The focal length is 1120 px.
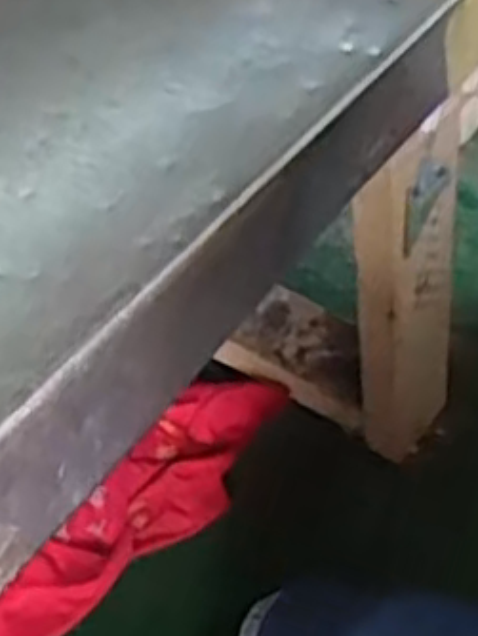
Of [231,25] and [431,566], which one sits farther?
[431,566]

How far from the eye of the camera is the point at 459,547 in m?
1.161

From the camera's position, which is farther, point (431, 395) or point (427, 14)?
point (431, 395)

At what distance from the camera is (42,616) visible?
1147mm

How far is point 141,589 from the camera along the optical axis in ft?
3.749

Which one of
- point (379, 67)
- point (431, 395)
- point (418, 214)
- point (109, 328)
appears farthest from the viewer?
point (431, 395)

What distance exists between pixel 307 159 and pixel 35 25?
18.0 centimetres

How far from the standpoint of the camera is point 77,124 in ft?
1.797

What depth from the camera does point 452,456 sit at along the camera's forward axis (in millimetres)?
1190

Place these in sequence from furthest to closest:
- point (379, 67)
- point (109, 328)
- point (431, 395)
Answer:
point (431, 395) → point (379, 67) → point (109, 328)

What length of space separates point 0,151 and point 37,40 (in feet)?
0.277

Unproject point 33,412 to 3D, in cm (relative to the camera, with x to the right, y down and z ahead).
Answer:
(-7.8, 3.7, 43.5)

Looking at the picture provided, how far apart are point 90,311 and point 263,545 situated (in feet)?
2.467

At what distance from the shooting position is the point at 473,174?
1.508 m

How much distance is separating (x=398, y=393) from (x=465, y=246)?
36.5 centimetres

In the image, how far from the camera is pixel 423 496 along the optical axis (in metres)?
1.178

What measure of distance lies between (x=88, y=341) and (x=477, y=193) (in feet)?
3.586

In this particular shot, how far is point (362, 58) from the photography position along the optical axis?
55.1 cm

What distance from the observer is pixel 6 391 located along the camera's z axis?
0.446 metres

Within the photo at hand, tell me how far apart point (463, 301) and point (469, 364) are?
0.180 metres

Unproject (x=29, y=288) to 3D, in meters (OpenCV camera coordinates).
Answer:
(-0.088, -0.012, 0.485)

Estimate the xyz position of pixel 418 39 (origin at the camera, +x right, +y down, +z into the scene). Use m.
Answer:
(0.089, -0.137, 0.564)
